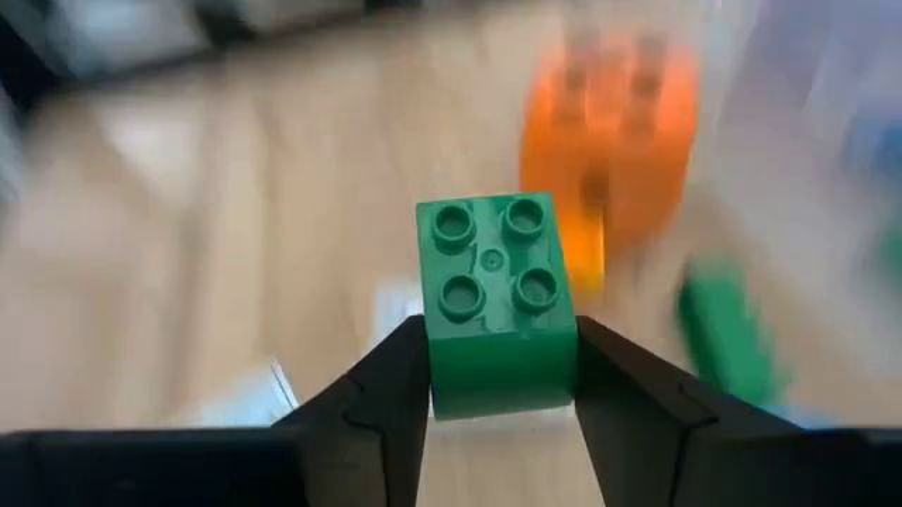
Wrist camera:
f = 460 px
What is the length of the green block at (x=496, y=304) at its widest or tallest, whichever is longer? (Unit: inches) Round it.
roughly 2 in
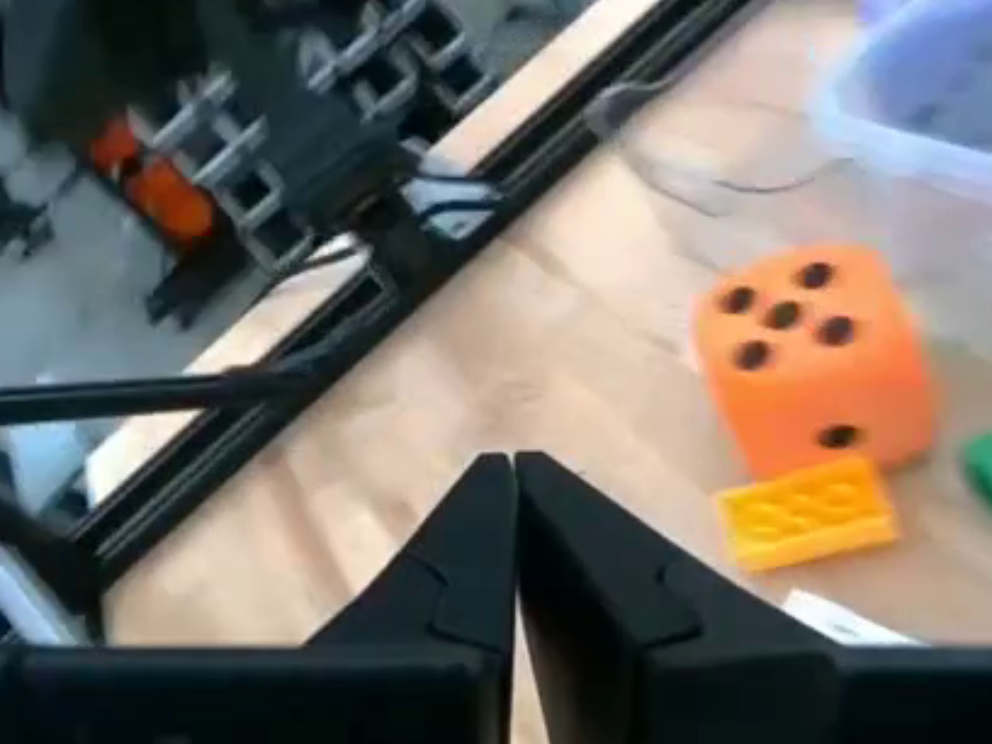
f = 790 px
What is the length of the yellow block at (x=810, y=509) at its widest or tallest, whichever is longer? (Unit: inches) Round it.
roughly 3 in
